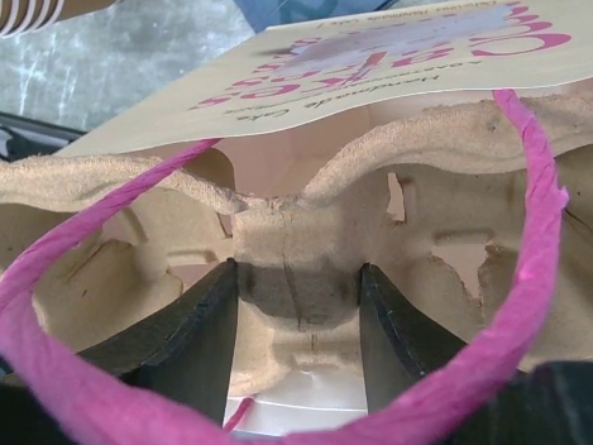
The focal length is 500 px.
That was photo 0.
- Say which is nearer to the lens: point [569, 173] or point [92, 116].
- Point [569, 173]
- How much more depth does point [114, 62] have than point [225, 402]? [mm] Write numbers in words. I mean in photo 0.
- Three hundred sixty-one millimetres
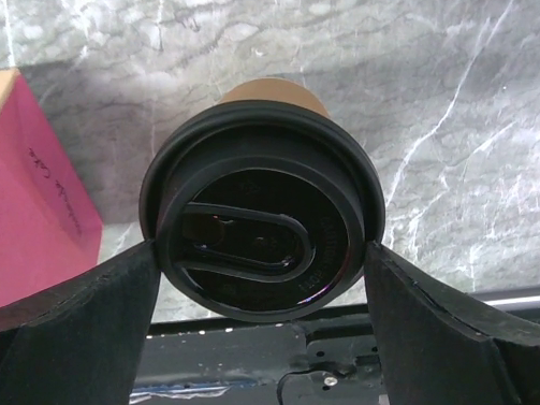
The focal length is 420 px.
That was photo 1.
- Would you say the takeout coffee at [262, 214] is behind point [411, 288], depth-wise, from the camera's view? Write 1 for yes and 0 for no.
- 1
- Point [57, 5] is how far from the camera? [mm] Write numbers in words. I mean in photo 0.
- Three hundred fifty-six millimetres
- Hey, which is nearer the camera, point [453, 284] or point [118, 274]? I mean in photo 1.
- Point [118, 274]
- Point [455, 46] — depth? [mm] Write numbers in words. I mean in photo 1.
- Two hundred five millimetres
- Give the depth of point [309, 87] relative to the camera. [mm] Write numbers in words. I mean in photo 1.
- Two hundred nineteen millimetres
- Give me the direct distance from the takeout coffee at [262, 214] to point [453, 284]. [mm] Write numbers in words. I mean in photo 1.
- Two hundred two millimetres
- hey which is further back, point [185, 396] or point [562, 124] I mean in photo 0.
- Point [562, 124]
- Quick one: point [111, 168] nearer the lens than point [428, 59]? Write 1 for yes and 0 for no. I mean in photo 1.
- 0
